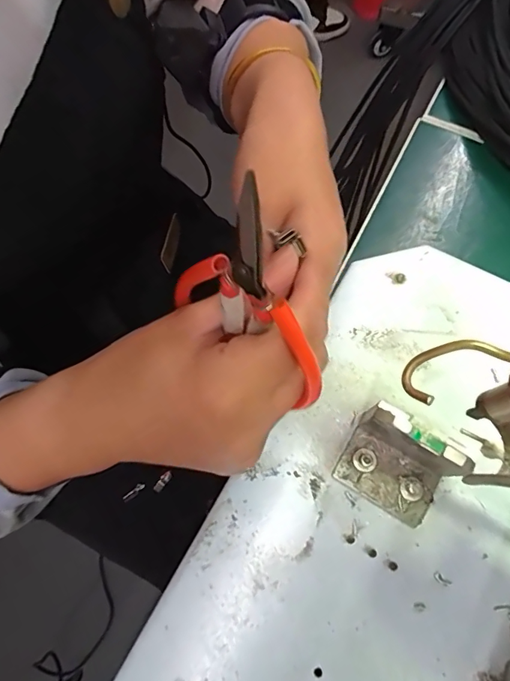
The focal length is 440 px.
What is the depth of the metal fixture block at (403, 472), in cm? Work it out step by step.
Endpoints: (369, 408), (468, 474)
Physical span ≈ 5.9 cm
Span in pixels = √((468 − 369)² + (474 − 408)²) = 119 px
Depth = focal length × physical span / span in pixels = 440 × 5.9 / 119 = 21.8 cm
